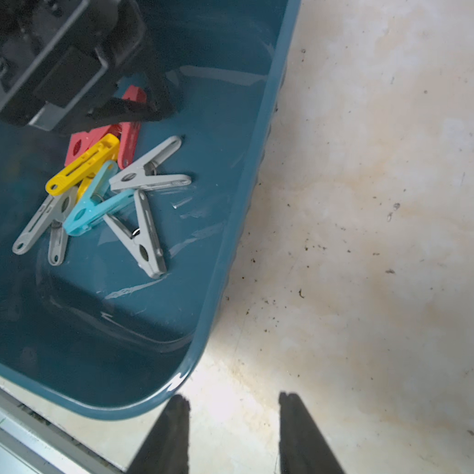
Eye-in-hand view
TCP aim correction toward the red clothespin at 127,136:
7.8 centimeters left and 4.0 centimeters up
forward TCP travel left to the red clothespin at 127,136:
15.3 centimeters
